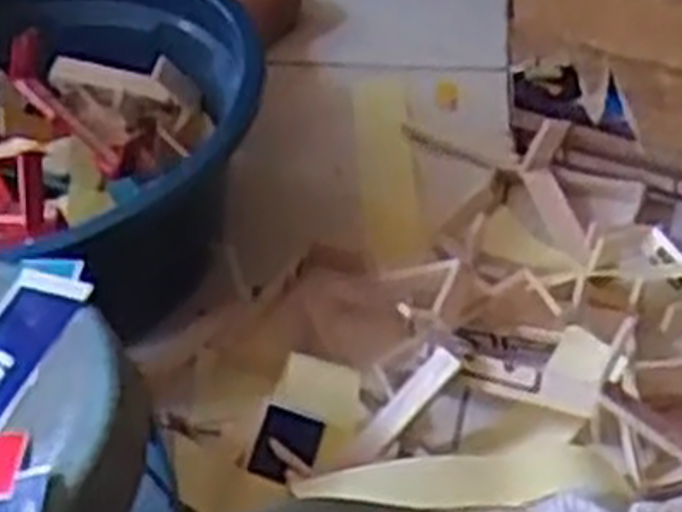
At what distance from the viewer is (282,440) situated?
76.1 cm

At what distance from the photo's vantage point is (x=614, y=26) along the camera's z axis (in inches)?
34.04

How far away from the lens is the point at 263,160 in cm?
101.2

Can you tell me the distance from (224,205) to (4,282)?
0.734ft

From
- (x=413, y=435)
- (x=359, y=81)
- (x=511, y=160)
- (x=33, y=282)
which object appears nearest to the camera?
(x=33, y=282)

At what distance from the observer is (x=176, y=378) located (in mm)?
860

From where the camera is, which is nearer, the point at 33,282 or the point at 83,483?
the point at 83,483

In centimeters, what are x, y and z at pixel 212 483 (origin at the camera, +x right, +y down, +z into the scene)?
(-7.5, 13.2, 77.3)

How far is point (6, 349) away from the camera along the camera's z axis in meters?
0.661

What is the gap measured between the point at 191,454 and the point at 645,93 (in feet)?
1.246

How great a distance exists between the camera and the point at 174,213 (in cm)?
84.3

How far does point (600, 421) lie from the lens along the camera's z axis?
77.8 centimetres

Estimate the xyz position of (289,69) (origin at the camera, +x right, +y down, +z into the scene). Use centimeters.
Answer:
(-4.3, -15.7, 110.5)

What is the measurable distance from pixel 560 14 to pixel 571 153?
0.382ft

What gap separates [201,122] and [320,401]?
0.261m

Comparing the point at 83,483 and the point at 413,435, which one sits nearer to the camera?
the point at 83,483

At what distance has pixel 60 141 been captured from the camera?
87.5 centimetres

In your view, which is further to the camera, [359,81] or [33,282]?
[359,81]

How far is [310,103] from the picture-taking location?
3.509 ft

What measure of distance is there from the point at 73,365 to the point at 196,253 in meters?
0.244

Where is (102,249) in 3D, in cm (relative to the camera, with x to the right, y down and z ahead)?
(-14.5, -0.4, 79.9)

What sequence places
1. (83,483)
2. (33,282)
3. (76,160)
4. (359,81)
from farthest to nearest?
(359,81), (76,160), (33,282), (83,483)

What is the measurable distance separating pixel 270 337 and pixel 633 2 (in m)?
0.317
